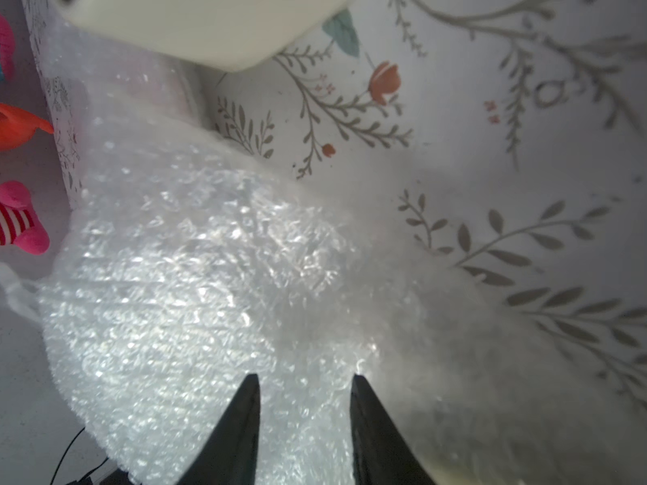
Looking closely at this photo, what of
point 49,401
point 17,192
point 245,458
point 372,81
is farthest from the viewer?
point 49,401

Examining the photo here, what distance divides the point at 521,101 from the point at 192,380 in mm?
163

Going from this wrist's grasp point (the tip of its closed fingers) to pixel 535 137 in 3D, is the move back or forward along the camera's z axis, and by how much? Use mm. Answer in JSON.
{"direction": "back", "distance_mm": 20}

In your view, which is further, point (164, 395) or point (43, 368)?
point (43, 368)

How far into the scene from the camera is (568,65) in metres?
0.069

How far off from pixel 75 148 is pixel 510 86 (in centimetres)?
48.8

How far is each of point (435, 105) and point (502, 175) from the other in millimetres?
28

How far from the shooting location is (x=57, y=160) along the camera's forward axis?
1.464 ft

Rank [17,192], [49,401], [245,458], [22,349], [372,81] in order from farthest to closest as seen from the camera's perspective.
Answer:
[49,401]
[22,349]
[17,192]
[372,81]
[245,458]

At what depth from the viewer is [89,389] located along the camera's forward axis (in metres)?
0.136

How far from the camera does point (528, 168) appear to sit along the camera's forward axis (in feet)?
0.256

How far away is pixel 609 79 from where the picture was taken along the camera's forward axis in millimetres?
66

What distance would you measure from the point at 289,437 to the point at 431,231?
0.353ft

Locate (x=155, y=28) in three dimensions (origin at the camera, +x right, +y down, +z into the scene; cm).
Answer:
(-5.1, -6.0, 7.7)

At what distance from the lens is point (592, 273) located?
0.247ft

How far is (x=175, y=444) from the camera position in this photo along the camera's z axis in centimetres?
13.8

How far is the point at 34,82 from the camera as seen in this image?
1.313 feet

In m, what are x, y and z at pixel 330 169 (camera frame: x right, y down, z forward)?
(0.003, -0.029, 0.114)

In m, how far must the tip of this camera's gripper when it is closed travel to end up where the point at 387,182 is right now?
0.076

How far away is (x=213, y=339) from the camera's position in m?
0.126

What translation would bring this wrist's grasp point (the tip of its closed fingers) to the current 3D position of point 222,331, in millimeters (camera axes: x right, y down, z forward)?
(-41, -10, 29)

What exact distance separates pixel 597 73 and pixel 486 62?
0.078ft

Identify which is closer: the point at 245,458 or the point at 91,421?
the point at 245,458

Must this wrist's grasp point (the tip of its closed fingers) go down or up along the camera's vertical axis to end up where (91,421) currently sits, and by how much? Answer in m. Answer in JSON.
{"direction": "down", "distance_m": 0.042}

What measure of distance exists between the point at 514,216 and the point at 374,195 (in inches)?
1.72

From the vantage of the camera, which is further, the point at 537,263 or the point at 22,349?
the point at 22,349

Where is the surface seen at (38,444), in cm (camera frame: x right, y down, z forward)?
(-57.8, 38.1, 51.3)
